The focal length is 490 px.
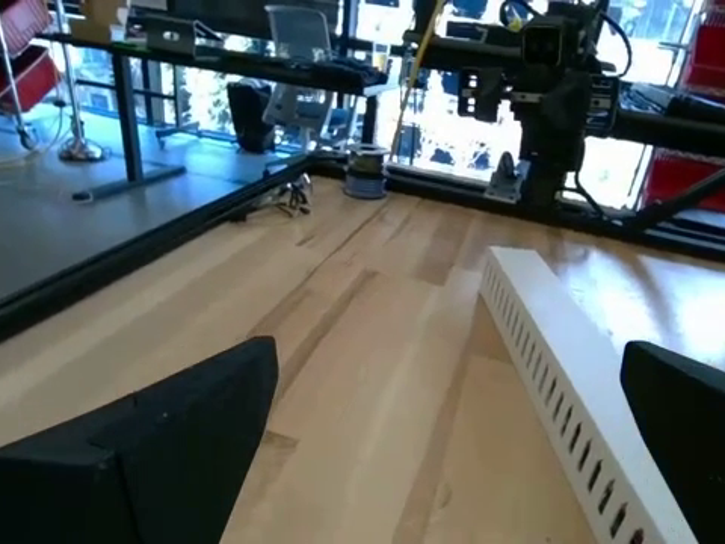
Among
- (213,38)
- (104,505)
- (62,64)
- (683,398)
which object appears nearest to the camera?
(104,505)

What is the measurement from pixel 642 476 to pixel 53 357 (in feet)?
1.238

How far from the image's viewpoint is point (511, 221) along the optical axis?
0.725 metres

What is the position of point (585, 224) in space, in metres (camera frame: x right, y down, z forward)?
(0.342, -0.073, 0.721)

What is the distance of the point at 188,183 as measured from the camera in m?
3.179

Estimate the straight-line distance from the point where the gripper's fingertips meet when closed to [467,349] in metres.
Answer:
0.303

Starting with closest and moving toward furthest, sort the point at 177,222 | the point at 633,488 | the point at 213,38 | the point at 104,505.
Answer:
the point at 104,505, the point at 633,488, the point at 177,222, the point at 213,38

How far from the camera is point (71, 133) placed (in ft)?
11.847

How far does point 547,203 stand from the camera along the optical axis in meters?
0.717

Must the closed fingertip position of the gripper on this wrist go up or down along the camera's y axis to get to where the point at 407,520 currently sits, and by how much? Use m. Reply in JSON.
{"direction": "down", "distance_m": 0.111}

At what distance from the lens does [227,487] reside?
0.282ft

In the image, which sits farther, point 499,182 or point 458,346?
point 499,182

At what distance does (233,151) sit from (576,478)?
384.7 cm

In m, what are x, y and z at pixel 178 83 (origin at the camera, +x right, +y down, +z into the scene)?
(-1.430, -1.477, 3.992)

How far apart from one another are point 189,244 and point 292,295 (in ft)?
0.495

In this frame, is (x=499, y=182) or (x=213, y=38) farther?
(x=213, y=38)

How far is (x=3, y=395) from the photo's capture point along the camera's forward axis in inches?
12.61

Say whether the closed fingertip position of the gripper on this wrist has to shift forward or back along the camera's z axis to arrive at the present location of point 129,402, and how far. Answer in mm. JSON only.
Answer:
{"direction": "back", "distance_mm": 32}

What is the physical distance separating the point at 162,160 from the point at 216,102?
2.646 ft

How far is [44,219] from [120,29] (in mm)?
963

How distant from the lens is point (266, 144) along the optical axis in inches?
145.91

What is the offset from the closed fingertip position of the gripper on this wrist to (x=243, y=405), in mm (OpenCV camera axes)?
(-42, 4, -17)

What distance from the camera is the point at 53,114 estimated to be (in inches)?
144.35

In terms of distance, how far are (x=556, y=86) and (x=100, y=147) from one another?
374.0 cm

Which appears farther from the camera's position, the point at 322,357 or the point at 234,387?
the point at 322,357

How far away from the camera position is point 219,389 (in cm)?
8.2

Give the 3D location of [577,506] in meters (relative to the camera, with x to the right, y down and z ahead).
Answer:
(0.125, 0.137, 0.271)
